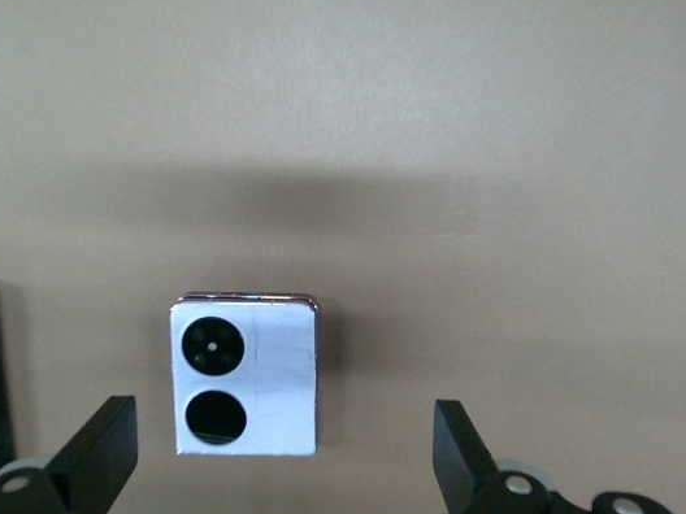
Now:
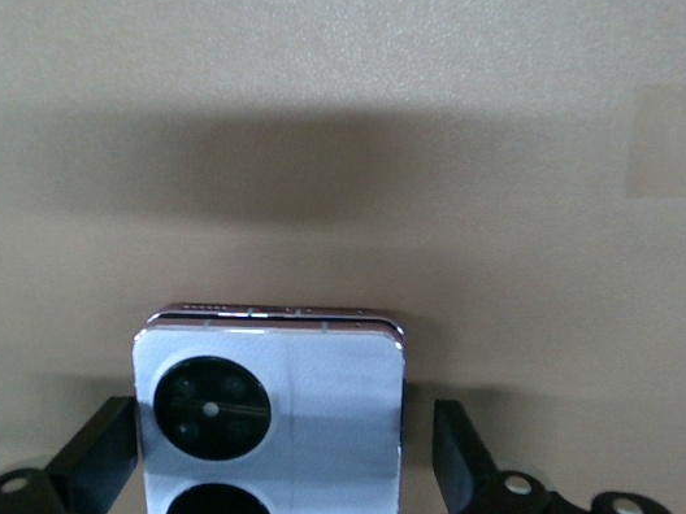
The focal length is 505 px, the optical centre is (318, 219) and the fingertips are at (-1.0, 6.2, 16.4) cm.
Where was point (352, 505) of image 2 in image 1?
[290, 402]
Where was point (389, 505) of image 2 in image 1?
[310, 402]
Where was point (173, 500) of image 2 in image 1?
[190, 401]
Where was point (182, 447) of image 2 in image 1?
[196, 368]
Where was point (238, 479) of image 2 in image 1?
[226, 387]
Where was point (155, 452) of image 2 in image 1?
[181, 372]
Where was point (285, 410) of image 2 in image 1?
[252, 347]
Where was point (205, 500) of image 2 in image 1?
[208, 400]
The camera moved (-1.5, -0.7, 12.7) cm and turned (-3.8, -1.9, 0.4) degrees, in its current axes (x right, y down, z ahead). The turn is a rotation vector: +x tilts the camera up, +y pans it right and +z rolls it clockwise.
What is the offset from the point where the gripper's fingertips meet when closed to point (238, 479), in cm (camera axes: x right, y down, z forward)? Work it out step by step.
Same point in image 1: (226, 387)
Lens distortion: small
With the camera's turn undone = (226, 387) rotated by (3.8, 1.9, -0.4) degrees = (246, 350)
Disparity in y = 350 - 479 = -129 px
Pixels from centre = 350 - 219 = 131 px
Depth = (focal length * move down - pixels from centre * move ahead) / disparity = (505 * (-0.7) - 131 * 12.7) / (-129) = (-353.5 - 1663.7) / (-129) = -2017.2 / (-129) = 15.6 cm
Right of the camera = (x - centre x) * depth / focal length = (238 - 318) * 15.6 / 505 = -2.5 cm
Down from the camera = (y - centre y) * depth / focal length = (479 - 219) * 15.6 / 505 = 8.0 cm
Offset = (right, down, depth) - fingertips = (-2.5, 8.0, 15.6) - (-1.0, 6.2, 16.4) = (-1.5, 1.8, -0.8) cm
Is that point where the fingertips would close? maybe
